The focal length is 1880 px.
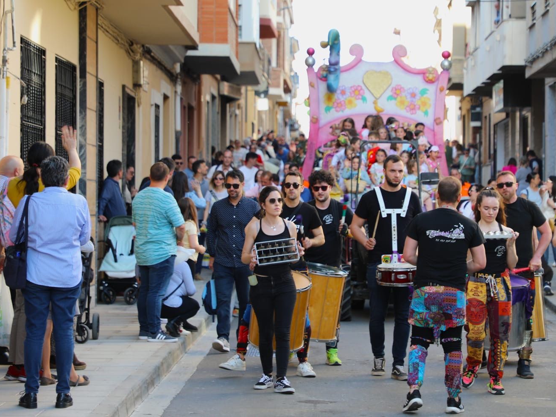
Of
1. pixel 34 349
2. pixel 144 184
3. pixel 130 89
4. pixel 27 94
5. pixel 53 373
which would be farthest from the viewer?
pixel 130 89

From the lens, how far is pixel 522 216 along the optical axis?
676 inches

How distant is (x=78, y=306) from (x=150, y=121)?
19.2 metres

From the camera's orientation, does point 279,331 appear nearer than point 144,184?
Yes

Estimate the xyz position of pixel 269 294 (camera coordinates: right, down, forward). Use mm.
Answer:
(-74, 709, 15589)

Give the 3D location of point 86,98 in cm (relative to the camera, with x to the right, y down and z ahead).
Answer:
(-259, -150, 2554)

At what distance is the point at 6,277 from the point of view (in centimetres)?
1328

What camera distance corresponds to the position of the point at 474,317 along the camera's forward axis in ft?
51.1

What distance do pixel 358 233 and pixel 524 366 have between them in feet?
6.37

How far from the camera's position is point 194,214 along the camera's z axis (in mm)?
22760

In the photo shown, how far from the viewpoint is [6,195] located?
50.1ft

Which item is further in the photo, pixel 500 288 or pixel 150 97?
pixel 150 97

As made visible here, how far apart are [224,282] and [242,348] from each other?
6.48 ft

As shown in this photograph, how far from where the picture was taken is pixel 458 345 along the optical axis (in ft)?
46.0

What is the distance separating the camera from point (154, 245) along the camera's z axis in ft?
64.1

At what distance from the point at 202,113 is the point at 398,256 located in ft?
117

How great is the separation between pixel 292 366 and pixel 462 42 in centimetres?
5741

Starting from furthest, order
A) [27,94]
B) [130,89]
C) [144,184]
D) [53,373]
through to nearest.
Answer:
[130,89], [144,184], [27,94], [53,373]

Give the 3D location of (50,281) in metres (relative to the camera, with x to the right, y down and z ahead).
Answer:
(-1.61, 0.51, 13.29)

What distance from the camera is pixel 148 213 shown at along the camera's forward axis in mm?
19690

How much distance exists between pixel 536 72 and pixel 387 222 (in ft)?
88.6

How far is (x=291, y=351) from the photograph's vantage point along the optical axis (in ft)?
55.0

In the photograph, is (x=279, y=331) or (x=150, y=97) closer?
(x=279, y=331)
